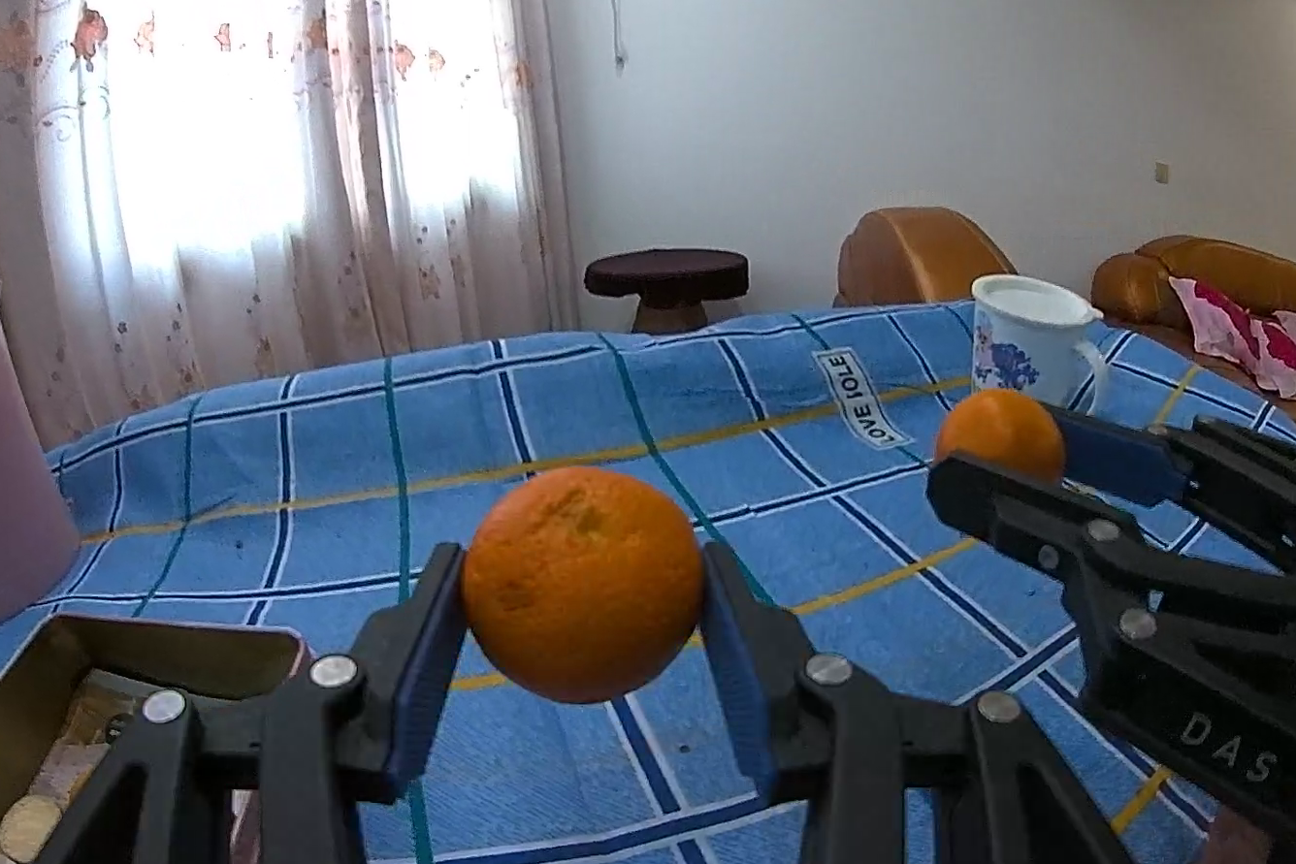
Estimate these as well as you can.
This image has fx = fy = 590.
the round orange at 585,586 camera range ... 10 centimetres
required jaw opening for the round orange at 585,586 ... 4 centimetres
